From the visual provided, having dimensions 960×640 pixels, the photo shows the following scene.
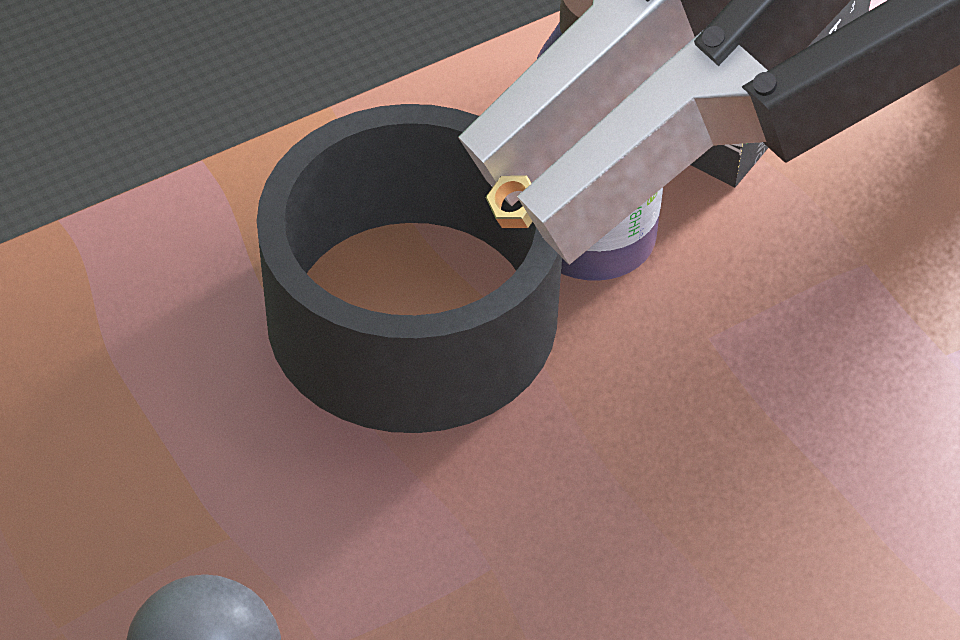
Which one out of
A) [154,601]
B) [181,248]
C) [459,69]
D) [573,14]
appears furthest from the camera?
[459,69]

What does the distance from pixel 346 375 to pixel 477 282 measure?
0.237 feet

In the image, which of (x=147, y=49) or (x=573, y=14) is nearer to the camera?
(x=573, y=14)

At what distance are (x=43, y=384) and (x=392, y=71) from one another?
110.3cm

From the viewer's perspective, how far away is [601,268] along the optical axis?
2.265 ft

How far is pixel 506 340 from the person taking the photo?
25.08 inches

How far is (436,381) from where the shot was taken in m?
0.64

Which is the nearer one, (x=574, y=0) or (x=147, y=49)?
(x=574, y=0)

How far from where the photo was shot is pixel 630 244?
685mm

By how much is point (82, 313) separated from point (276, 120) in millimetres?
1039

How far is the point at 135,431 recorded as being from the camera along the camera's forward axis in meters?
0.66

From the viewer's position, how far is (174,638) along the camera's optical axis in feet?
1.86

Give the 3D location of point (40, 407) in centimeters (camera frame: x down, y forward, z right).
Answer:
(2.7, 66.1, -13.5)

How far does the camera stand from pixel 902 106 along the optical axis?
0.74 meters

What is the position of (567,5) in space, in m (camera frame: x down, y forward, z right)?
(-0.091, 0.619, 0.025)

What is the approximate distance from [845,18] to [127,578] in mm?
309

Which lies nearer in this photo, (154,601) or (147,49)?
(154,601)

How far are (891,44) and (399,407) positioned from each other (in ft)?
0.86

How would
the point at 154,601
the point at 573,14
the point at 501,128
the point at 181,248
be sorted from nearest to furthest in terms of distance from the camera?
the point at 501,128 < the point at 154,601 < the point at 573,14 < the point at 181,248

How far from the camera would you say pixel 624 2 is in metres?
0.44

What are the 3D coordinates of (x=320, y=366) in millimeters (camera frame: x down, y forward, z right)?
(14, 644, -48)

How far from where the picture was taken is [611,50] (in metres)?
0.44

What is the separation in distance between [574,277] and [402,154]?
0.07 m
